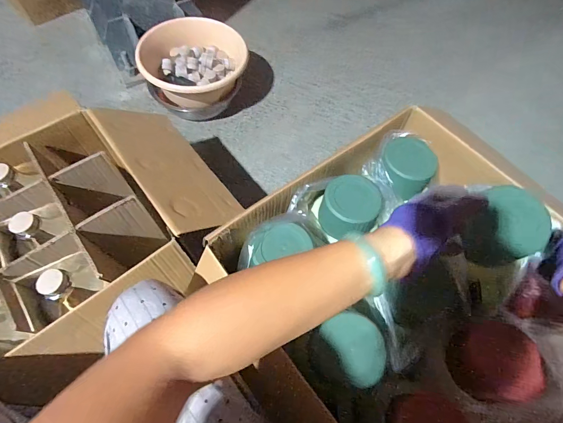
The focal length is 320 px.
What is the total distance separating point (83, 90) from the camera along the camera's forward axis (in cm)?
153.1

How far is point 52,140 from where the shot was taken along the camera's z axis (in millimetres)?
785

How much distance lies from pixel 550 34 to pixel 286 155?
1.387 meters

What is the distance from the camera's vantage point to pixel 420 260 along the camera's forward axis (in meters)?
0.543

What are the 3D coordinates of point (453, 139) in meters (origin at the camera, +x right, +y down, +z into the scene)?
(0.367, -0.153, 0.682)

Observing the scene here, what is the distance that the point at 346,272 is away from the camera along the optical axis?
295 millimetres

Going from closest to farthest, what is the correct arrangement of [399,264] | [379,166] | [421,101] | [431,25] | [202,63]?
[399,264], [379,166], [202,63], [421,101], [431,25]

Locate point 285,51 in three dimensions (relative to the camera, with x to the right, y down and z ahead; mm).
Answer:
(20, -741, 1491)

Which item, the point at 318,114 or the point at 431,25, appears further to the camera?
the point at 431,25

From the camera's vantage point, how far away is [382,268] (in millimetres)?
303

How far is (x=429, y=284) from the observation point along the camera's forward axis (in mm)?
556

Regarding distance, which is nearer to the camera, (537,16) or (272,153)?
(272,153)

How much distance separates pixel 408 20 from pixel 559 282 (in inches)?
62.42

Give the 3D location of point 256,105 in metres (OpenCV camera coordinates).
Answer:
(-0.102, -0.434, 1.315)

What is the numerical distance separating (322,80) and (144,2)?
0.747m

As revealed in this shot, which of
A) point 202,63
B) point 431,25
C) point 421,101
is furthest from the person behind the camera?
point 431,25

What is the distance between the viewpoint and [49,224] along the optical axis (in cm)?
67.9

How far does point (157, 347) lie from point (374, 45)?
65.85 inches

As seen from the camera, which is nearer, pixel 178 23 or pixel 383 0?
pixel 178 23

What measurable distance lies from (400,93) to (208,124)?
844mm

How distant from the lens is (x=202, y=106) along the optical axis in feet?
4.063

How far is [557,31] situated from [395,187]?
152.9 cm

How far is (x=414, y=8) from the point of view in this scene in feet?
5.240
